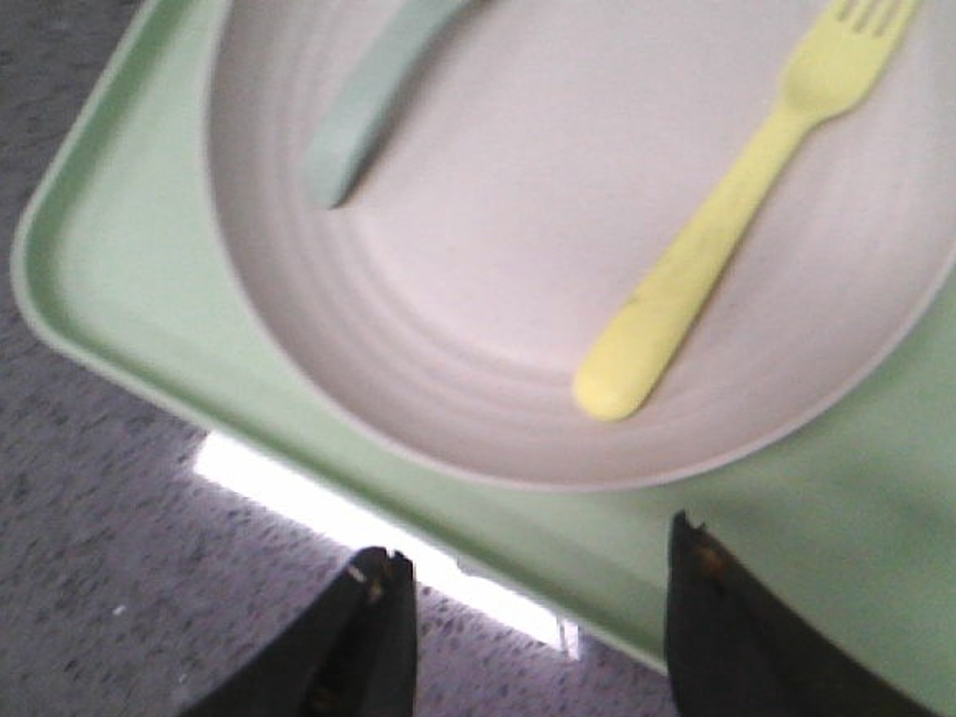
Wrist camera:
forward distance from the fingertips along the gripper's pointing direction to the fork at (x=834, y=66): 16.8 centimeters
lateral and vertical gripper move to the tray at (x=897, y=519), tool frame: 10.7 centimeters right and 5.2 centimeters down
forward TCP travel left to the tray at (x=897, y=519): 11.3 centimeters
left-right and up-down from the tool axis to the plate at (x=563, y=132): 1.0 centimeters right and 5.3 centimeters up
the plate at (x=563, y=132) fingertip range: 18.1 centimeters
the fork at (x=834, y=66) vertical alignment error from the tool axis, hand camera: 7.2 centimeters up
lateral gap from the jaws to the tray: 10.7 centimeters right
